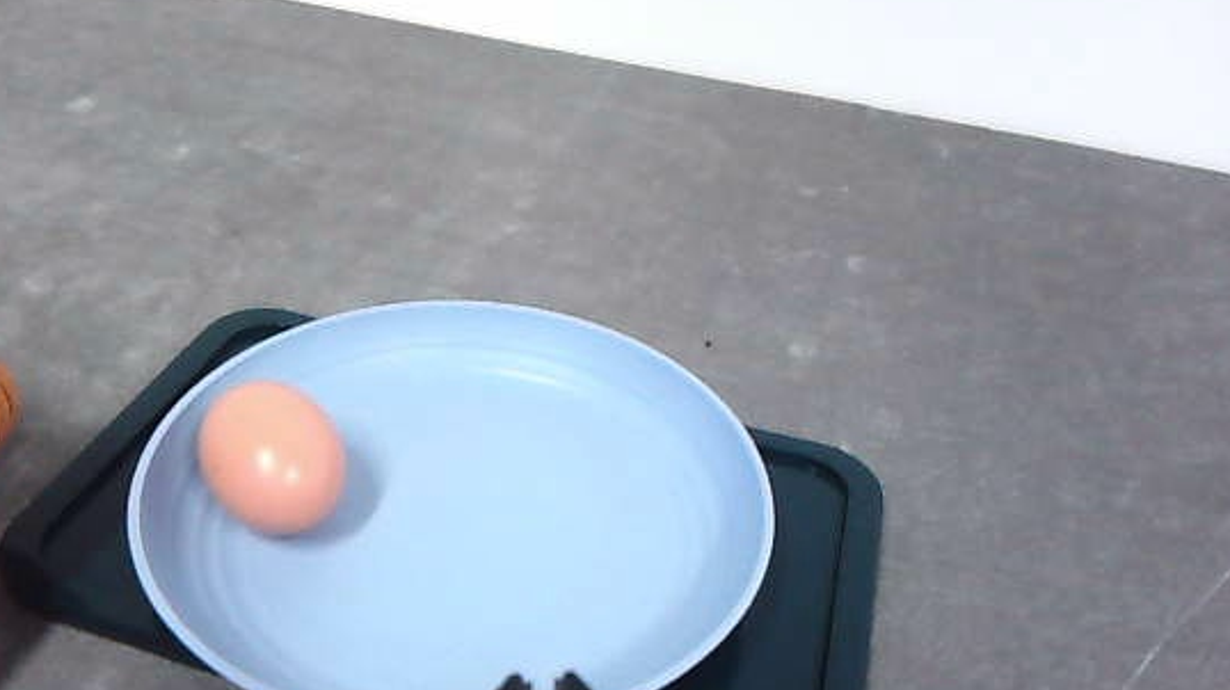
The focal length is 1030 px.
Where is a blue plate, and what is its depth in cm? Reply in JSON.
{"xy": [556, 506], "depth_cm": 34.8}
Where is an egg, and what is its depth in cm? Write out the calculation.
Pixel: (273, 458)
Edge pixels: (216, 400), (329, 514)
Apparent span = √((329 - 216)² + (514 - 400)²) = 161 px
Real span ≈ 4.9 cm
Distance from the camera = focal length · real span / apparent span = 1030 · 4.9 / 161 = 31.3 cm
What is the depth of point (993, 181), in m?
0.58
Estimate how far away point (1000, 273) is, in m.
0.50
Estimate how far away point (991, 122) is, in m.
0.63
